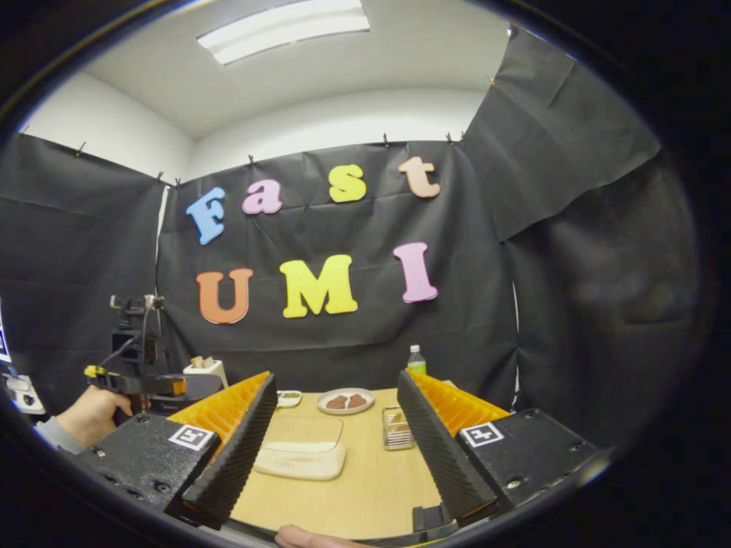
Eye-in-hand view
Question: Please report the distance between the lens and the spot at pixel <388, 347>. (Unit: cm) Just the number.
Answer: 103.3

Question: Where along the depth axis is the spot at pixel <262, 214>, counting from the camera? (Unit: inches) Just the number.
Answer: 46.4

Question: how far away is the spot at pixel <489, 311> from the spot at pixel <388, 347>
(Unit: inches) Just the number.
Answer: 19.9

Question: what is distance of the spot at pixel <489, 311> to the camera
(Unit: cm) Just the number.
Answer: 101.9

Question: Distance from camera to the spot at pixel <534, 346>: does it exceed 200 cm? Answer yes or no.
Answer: No.

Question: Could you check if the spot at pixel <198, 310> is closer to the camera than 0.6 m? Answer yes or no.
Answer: No.

